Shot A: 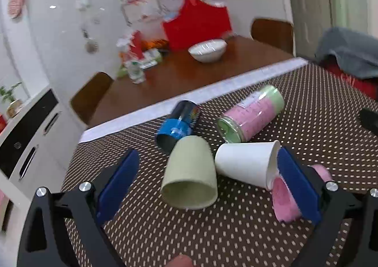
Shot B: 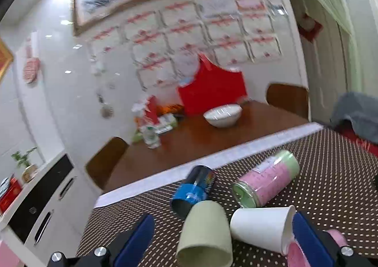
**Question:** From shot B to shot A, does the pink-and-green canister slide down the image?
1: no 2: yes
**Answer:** 1

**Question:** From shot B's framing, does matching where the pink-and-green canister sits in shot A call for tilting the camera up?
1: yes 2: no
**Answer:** 2

